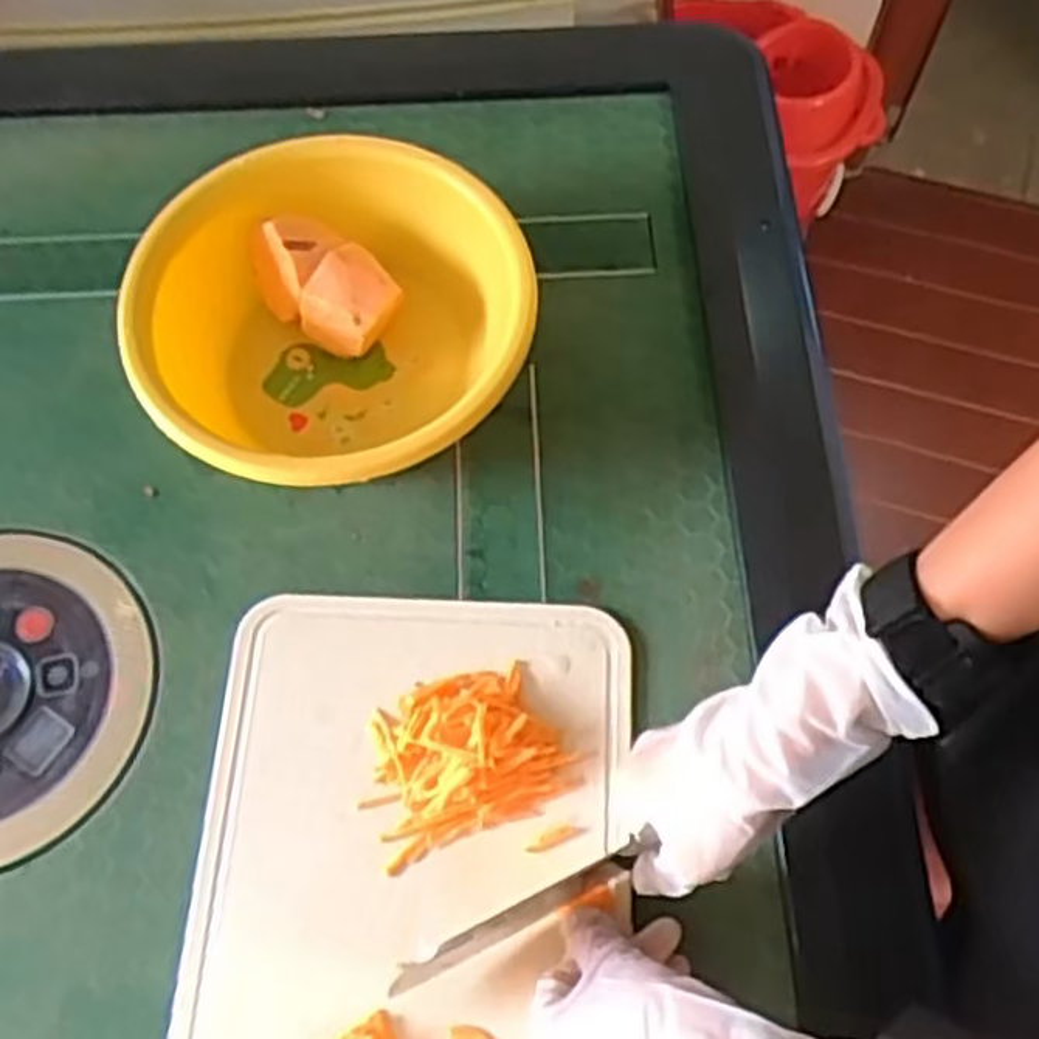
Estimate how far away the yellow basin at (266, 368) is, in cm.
60.9
